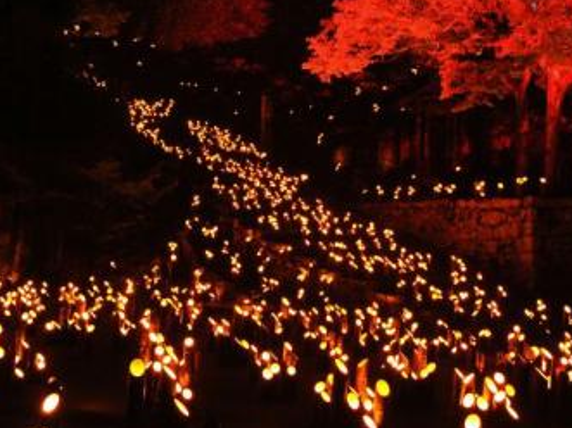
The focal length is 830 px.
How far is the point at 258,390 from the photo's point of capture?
6.86 metres

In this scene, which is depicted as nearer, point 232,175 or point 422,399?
point 422,399

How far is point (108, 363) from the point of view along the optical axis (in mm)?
8004

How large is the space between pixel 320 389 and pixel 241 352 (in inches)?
95.6

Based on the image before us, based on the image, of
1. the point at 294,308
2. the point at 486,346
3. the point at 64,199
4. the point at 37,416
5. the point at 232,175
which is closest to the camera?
the point at 37,416

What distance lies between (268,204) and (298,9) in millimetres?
8722

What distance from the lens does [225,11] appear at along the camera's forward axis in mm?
22487

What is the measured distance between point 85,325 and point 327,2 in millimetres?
13765

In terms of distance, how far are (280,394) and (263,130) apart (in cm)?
1245

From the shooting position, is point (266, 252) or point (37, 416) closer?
point (37, 416)

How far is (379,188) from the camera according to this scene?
15997 mm

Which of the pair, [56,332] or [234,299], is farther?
[234,299]

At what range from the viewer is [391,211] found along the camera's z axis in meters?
15.2

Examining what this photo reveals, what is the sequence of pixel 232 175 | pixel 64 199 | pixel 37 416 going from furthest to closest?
pixel 232 175 → pixel 64 199 → pixel 37 416

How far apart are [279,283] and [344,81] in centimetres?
877

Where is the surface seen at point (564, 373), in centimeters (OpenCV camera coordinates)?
(208, 120, 619)

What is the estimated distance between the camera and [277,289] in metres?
10.8

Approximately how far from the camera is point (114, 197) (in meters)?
11.9

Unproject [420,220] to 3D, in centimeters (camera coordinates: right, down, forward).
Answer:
(240, 11, 1476)

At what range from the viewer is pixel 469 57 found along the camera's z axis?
51.0ft

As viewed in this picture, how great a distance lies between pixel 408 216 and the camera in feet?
48.9

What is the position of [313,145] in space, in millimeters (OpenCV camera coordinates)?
(640, -1576, 19170)

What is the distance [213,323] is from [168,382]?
3.10 m
